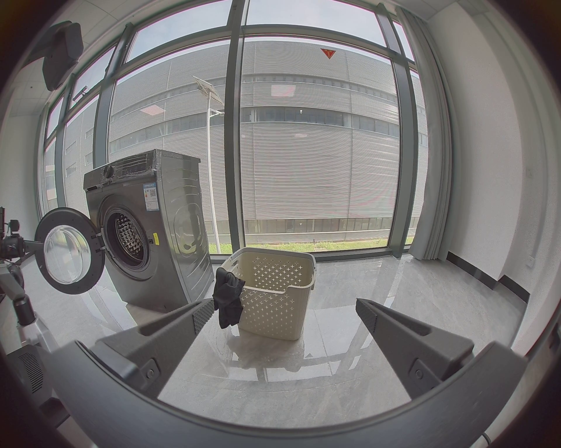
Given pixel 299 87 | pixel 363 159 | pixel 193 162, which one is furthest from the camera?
pixel 363 159

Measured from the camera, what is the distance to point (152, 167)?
0.439 meters

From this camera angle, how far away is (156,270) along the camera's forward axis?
0.573 metres

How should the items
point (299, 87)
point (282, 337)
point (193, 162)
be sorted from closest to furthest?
point (282, 337)
point (193, 162)
point (299, 87)

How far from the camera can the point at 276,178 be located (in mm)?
1116

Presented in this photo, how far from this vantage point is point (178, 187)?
0.614m

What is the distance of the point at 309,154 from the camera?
1.076 meters

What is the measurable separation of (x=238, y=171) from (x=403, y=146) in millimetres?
1437

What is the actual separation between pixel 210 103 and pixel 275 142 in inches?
24.02

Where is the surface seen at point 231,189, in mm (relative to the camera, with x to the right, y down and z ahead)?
(-334, -231, 991)

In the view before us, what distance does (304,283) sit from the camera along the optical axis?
72.2 centimetres

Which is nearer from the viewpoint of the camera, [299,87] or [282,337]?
[282,337]

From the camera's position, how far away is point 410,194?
1055 millimetres

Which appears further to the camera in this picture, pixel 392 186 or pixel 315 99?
pixel 392 186

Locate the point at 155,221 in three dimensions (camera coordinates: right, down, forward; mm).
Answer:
(-506, -7, 506)

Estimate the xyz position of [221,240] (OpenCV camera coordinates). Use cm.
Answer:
(-51.1, 14.6, 123.8)

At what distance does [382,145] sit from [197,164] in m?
1.444

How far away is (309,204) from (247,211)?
1.633 feet

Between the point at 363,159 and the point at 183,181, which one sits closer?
the point at 183,181

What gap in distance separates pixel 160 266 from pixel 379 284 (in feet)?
4.316

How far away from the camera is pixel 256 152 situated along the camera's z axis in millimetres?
1044

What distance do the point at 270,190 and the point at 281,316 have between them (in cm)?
86.7

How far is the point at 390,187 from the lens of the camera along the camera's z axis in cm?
119.7
